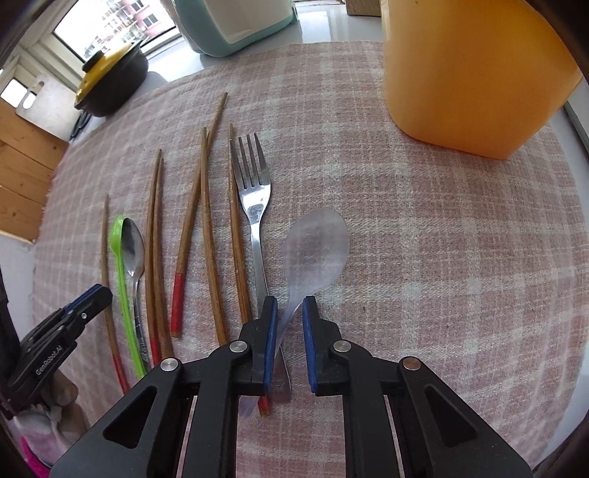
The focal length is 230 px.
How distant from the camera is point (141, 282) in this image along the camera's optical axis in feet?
0.520

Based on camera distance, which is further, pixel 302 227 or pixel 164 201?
pixel 164 201

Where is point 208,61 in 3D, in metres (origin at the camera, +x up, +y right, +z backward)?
(0.249, -0.111, -0.217)

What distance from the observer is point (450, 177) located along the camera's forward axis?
123 millimetres

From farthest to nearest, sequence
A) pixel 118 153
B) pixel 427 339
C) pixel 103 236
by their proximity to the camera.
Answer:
pixel 118 153, pixel 103 236, pixel 427 339

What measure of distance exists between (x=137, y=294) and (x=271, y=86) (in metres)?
0.220

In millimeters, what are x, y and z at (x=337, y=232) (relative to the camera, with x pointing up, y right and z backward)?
(7, 28, -133)

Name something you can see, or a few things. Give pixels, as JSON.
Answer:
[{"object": "clear plastic spoon", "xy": [316, 250]}]

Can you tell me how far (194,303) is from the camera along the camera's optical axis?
0.144 m

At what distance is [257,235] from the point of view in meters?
0.141

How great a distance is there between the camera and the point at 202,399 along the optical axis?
0.166 feet

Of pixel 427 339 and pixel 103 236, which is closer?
pixel 427 339

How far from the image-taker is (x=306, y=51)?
178 millimetres

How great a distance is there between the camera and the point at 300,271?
133 millimetres

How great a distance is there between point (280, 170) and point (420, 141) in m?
0.105

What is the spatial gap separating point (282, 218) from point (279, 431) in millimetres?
143

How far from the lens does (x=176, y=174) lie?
17.3 cm

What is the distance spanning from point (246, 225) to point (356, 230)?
0.231 ft
